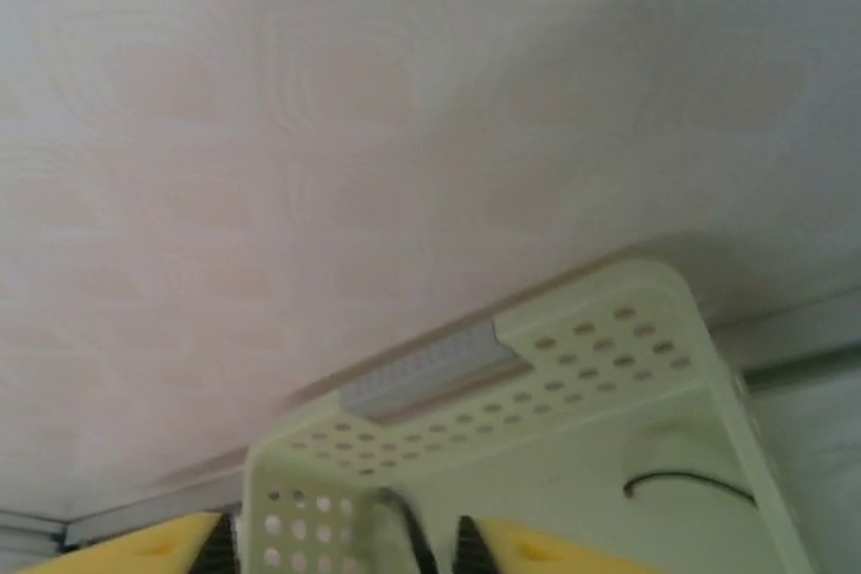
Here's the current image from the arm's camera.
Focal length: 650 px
Q: How much farther forward along the gripper's pointing direction is the green basket at pixel (558, 343) than the fingertips, in mm?
A: about 134 millimetres
Q: Would you say the green basket at pixel (558, 343) is left or right of the gripper?
A: right
